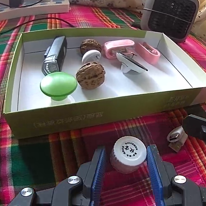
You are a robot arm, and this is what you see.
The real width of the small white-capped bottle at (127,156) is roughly three centimetres.
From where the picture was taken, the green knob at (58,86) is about twelve centimetres away.
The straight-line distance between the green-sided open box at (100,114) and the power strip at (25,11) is thirty-eight centimetres.
